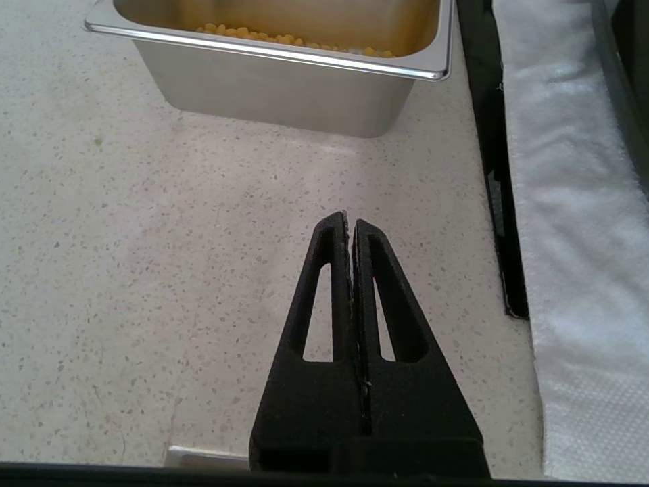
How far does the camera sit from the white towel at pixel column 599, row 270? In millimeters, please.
Somewhere near 283mm.
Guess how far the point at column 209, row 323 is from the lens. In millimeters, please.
About 265mm from the camera.
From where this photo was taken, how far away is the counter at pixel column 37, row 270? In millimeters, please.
It's 275mm away.
